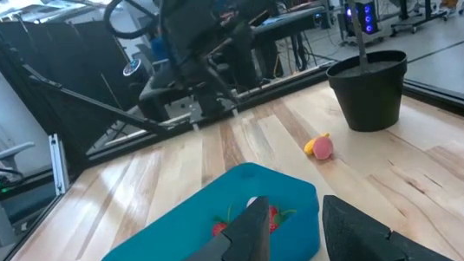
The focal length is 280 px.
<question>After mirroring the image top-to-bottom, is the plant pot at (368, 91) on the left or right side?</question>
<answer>Right.</answer>
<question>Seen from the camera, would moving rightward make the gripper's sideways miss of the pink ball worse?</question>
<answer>No.</answer>
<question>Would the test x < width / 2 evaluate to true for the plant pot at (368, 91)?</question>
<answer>No.</answer>
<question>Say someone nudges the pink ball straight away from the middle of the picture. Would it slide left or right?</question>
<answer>Right.</answer>
